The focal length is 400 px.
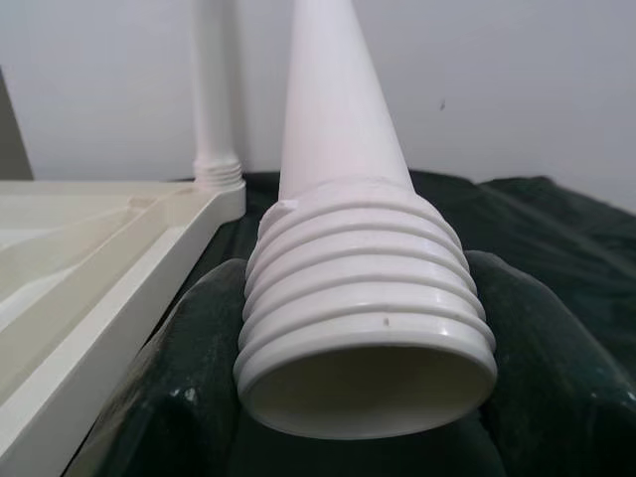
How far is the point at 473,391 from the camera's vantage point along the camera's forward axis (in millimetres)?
67

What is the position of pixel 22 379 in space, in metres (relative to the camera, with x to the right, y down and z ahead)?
(-0.128, 0.063, 0.172)

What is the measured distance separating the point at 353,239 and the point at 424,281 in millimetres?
13

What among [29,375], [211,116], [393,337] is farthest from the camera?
[211,116]

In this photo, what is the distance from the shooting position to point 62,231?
0.314m

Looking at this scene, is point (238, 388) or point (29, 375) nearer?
point (238, 388)

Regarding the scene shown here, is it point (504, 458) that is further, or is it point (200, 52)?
point (200, 52)

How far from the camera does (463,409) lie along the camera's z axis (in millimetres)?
71

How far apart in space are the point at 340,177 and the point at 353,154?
0.035 feet

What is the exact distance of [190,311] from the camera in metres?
0.068

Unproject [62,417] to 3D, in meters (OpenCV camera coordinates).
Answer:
(-0.102, 0.074, 0.159)

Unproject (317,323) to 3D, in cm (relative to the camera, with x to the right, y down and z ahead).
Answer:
(0.0, 1.3, 5.8)

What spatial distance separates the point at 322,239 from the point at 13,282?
0.273m

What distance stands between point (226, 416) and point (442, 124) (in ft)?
1.556

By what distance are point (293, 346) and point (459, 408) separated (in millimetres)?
36

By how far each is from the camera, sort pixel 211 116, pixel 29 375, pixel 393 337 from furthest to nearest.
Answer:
pixel 211 116 → pixel 29 375 → pixel 393 337

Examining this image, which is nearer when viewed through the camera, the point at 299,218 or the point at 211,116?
the point at 299,218

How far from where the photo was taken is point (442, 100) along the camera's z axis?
468 mm

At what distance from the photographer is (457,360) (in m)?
0.066

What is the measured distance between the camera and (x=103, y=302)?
0.232 m

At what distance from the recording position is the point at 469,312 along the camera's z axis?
0.209ft

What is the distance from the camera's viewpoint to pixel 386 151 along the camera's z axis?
0.093 meters

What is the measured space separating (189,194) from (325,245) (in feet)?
1.095
